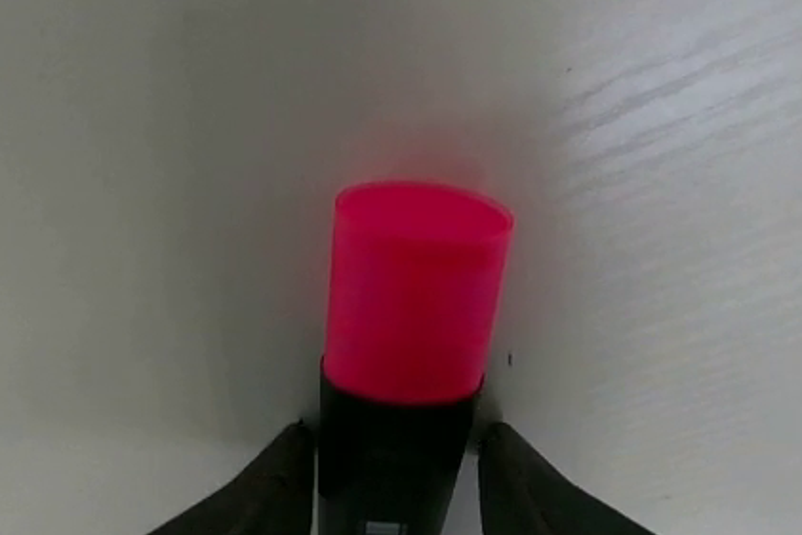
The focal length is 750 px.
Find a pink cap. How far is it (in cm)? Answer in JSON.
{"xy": [420, 246], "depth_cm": 10.3}
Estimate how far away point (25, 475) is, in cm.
15.5
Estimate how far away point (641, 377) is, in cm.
13.8
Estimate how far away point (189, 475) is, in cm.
15.5
